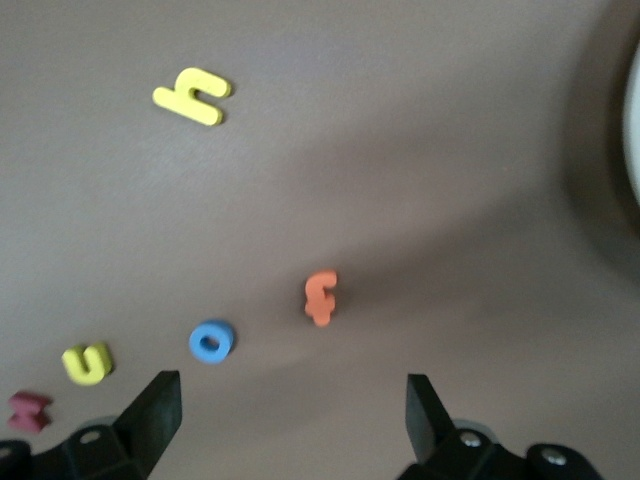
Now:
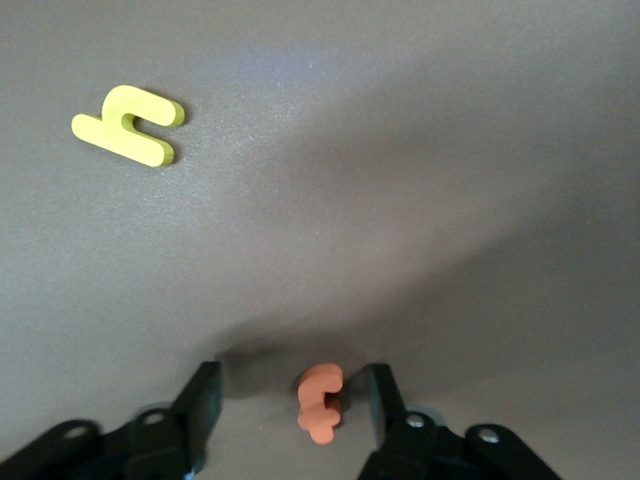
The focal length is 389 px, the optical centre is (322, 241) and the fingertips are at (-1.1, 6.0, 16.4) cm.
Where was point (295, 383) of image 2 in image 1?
[303, 282]
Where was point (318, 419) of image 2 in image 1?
[319, 308]
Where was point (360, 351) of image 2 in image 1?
[350, 261]
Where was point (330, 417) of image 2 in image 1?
[328, 306]
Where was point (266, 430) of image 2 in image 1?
[281, 317]
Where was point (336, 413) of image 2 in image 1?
[332, 303]
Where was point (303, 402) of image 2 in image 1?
[309, 295]
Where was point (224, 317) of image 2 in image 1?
[254, 234]
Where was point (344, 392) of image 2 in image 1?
[337, 287]
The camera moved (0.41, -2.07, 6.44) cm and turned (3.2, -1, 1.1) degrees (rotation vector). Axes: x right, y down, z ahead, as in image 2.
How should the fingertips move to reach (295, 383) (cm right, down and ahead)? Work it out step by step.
Same point in image 1: (303, 282)
Lens distortion: small
Without the rotation = (303, 282) rotated by (-3.2, 1, -1.1) degrees = (311, 304)
Shift in y = 304 - 383 = -79 px
Pixels from centre = 304 - 241 = 63 px
Depth = (focal length * move down - pixels from centre * move ahead) / shift = (389 * (-2.07) - 63 * 6.44) / (-79) = (-805.23 - 405.72) / (-79) = -1210.95 / (-79) = 15.3 cm
Right of the camera = (x - centre x) * depth / focal length = (295 - 322) * 15.3 / 389 = -1.1 cm
Down from the camera = (y - centre y) * depth / focal length = (383 - 241) * 15.3 / 389 = 5.6 cm
From the fingertips = (right, down, depth) - fingertips = (-1.1, 5.6, 15.3) - (-1.1, 6.0, 16.4) = (0.0, -0.4, -1.1) cm
Between the fingers? yes
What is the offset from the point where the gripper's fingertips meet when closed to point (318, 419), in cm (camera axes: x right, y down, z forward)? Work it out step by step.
Same point in image 1: (319, 308)
Lens distortion: small
Without the rotation = (319, 308) rotated by (-3.2, 1, -1.1) degrees = (327, 331)
Shift in y = 331 - 419 = -88 px
Pixels from centre = 331 - 241 = 90 px
Depth = (focal length * move down - pixels from centre * move ahead) / shift = (389 * (-2.07) - 90 * 6.44) / (-88) = (-805.23 - 579.6) / (-88) = -1384.83 / (-88) = 15.7 cm
Right of the camera = (x - centre x) * depth / focal length = (318 - 322) * 15.7 / 389 = -0.2 cm
Down from the camera = (y - centre y) * depth / focal length = (419 - 241) * 15.7 / 389 = 7.2 cm
From the fingertips = (right, down, depth) - fingertips = (-0.2, 7.2, 15.7) - (-1.1, 6.0, 16.4) = (0.9, 1.2, -0.7) cm
Between the fingers? maybe
